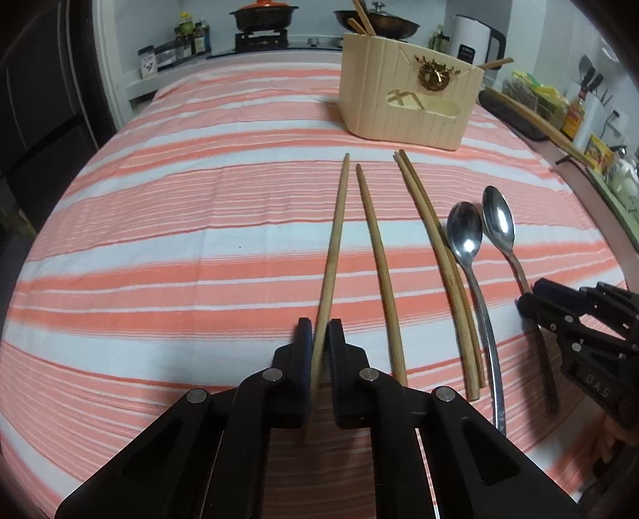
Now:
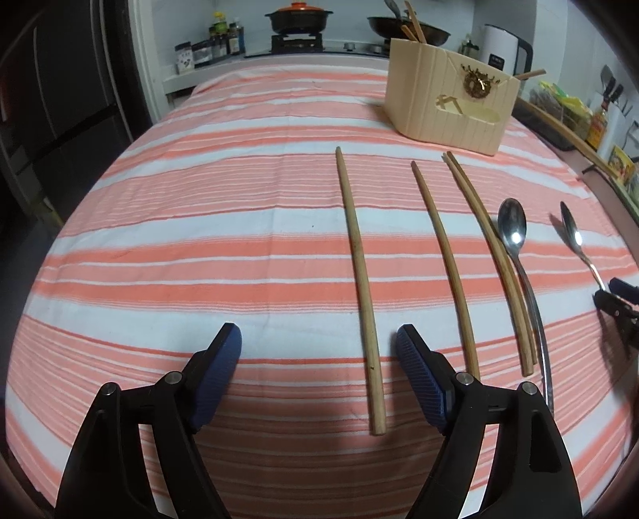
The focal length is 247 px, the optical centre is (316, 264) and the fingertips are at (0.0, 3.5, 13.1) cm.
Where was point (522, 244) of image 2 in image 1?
[476, 251]
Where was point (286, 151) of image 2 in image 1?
[227, 162]
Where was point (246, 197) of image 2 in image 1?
[182, 218]
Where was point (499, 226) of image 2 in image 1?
[449, 232]
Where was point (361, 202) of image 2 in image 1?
[293, 216]
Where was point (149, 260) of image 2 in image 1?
[99, 287]
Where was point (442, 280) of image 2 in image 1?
[374, 300]
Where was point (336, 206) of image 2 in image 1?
[266, 223]
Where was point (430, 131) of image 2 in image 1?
[382, 128]
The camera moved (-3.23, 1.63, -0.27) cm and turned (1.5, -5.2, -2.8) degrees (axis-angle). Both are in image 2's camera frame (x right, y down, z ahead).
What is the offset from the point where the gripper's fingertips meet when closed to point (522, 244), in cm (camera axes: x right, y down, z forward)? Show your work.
Match in image 1: (476, 251)
Lens distortion: too large to triangulate
Estimated depth ~ 14.3 cm
Right of the camera ~ 16.0 cm
Down from the camera ~ -1.5 cm
From the fingertips = (right, down, depth) - fingertips = (16.0, -1.5, 14.3) - (0.0, 3.5, 13.1) = (16.0, -5.0, 1.2) cm
Between the fingers? no
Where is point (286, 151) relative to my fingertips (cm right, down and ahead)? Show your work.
Match in image 1: (227, 162)
Lens distortion: too large to triangulate
Estimated depth ~ 22.5 cm
Right of the camera ~ -3.0 cm
Down from the camera ~ -11.2 cm
From the fingertips = (right, down, depth) - fingertips = (-3.0, -11.2, 22.5) - (0.0, 3.5, 13.1) = (-3.0, -14.7, 9.4) cm
Between the fingers? no
